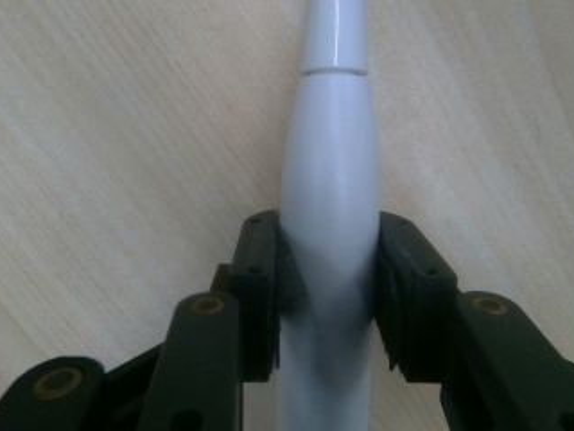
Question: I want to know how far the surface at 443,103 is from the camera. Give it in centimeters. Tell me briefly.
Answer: The surface at 443,103 sits 11.1 cm from the camera.

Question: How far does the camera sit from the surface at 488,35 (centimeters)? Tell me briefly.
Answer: Along the camera's viewing axis, the surface at 488,35 is 10.8 cm out.

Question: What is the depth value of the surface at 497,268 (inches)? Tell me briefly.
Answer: From the viewpoint of this photo, the surface at 497,268 is 4.8 in away.

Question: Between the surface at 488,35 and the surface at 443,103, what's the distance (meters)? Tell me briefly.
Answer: The Euclidean distance from the surface at 488,35 to the surface at 443,103 measures 0.022 m.

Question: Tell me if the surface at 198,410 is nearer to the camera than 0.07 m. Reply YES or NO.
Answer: YES

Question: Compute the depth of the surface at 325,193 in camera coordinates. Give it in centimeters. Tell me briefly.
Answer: The camera is separated from the surface at 325,193 by 8.2 cm.

